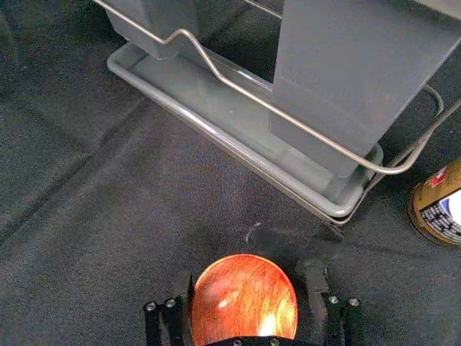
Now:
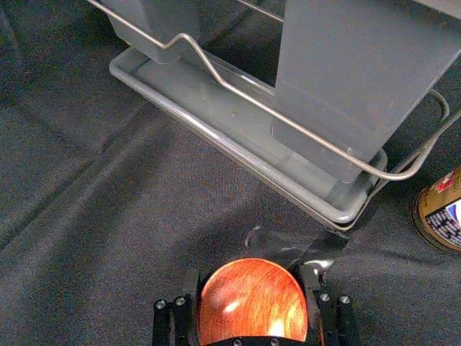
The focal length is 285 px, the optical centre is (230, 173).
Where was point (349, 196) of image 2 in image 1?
[346, 190]
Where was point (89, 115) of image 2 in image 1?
[87, 111]
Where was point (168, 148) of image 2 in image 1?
[166, 144]
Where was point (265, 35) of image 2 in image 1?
[264, 31]
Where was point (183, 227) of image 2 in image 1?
[181, 222]
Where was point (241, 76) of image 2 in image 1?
[239, 72]
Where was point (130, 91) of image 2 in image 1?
[128, 86]
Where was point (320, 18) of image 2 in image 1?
[318, 14]
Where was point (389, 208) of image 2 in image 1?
[384, 202]
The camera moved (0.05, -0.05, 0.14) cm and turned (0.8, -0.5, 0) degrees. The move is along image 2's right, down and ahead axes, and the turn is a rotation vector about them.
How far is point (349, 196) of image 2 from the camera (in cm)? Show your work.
Match in image 1: (346, 190)
Lens distortion: small
With the camera's turn undone = (346, 190) rotated by (-0.8, 0.5, 0) degrees = (349, 194)
Disparity in y = 194 - 196 = -2 px, too small to triangulate
Depth ≈ 18.7 cm
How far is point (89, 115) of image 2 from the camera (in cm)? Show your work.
Match in image 1: (87, 111)
Lens distortion: small
With the camera's turn undone = (87, 111) rotated by (-0.8, 0.5, 0) degrees = (91, 115)
Disparity in x = 91 - 89 = 2 px, too small to triangulate
Depth ≈ 24.7 cm
